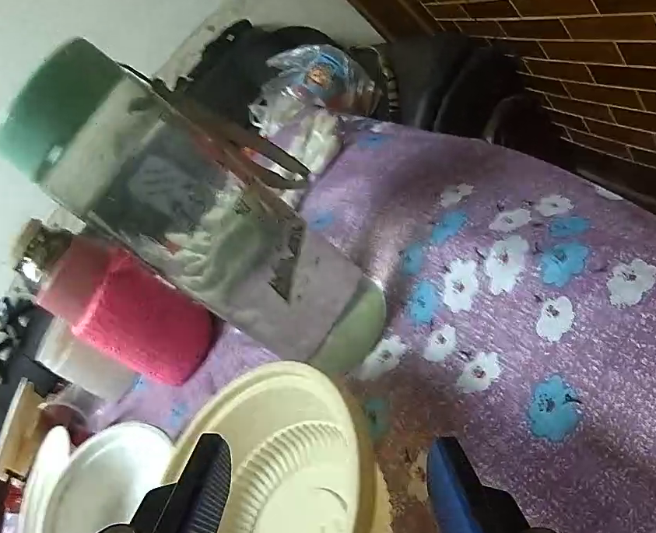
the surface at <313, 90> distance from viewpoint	1.09 m.
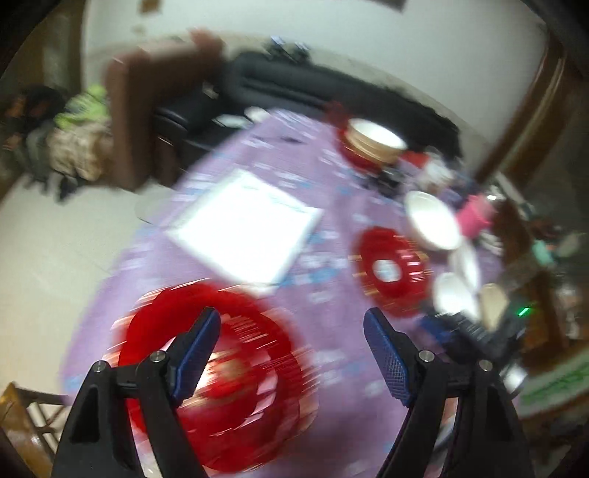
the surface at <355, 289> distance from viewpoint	0.32 m.
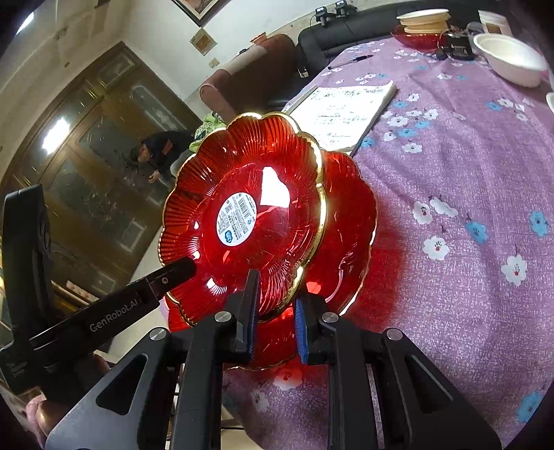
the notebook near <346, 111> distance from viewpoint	0.26 m.
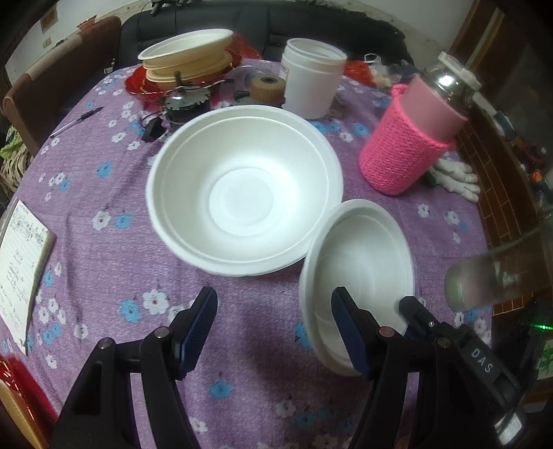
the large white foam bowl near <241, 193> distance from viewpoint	0.20 m.
